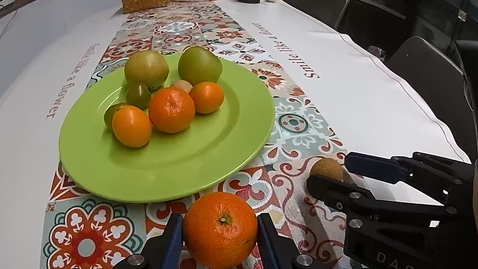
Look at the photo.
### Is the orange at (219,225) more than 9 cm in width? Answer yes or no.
No.

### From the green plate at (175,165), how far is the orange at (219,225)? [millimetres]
83 mm.

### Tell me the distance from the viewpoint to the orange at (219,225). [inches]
3.8 in.

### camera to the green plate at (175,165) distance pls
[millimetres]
168 mm.

